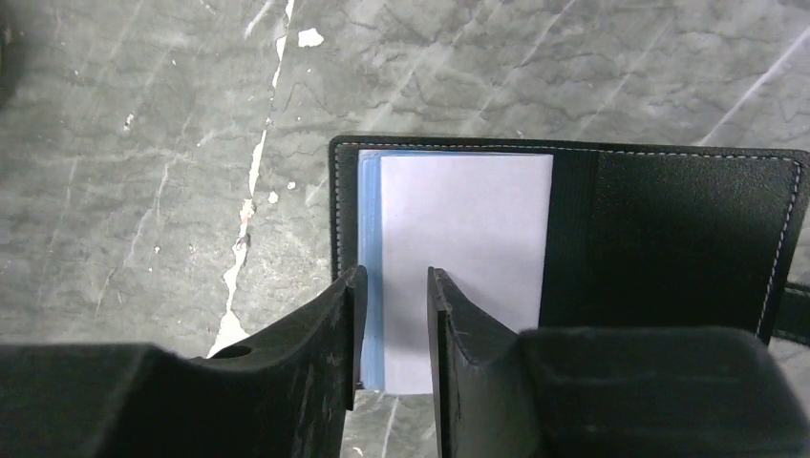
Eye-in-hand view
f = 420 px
Question: How far forward until the jaws are level with the wallet? Roughly is fine.
Answer: Roughly 26 mm.

Question: Is the wallet right of the gripper or left of it?
Answer: Right.

